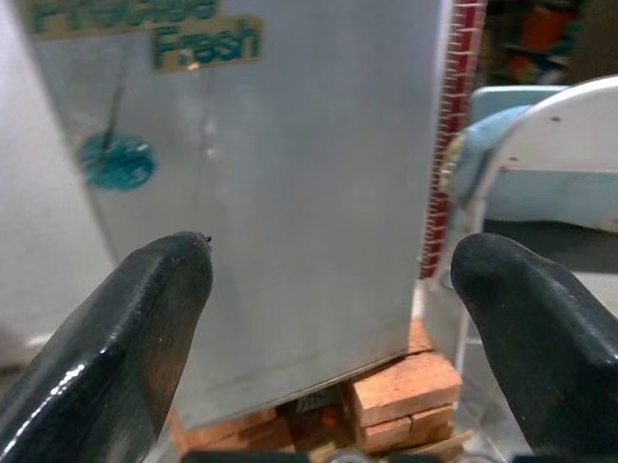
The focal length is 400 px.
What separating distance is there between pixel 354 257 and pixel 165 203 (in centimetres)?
27.7

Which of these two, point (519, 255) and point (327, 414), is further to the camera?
point (327, 414)

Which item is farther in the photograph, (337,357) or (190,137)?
(337,357)

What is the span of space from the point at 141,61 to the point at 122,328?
385 mm

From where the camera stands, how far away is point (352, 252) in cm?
57.8

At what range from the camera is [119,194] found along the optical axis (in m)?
0.43

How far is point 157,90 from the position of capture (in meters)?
0.39

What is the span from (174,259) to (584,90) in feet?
2.01

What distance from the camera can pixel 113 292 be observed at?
0.07 m

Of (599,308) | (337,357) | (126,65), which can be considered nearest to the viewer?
(599,308)

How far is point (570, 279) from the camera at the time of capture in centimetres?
7.4

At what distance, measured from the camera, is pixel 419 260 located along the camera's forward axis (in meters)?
0.65

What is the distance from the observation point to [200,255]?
0.09 metres

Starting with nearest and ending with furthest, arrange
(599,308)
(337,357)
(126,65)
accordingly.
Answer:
1. (599,308)
2. (126,65)
3. (337,357)

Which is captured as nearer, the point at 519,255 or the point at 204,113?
the point at 519,255

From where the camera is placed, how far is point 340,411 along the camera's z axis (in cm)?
83.9

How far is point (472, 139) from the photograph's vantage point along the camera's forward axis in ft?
2.14

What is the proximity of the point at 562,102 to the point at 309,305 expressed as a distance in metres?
0.46

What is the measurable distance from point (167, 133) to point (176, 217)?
0.324 feet

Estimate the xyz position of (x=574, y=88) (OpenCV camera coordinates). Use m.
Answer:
(0.350, -0.193, 0.525)

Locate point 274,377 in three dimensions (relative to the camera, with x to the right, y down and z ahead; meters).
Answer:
(-0.065, 0.246, 0.658)

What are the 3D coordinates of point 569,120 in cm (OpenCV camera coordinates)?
(36.1, -15.8, 55.2)

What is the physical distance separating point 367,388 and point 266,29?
0.62m
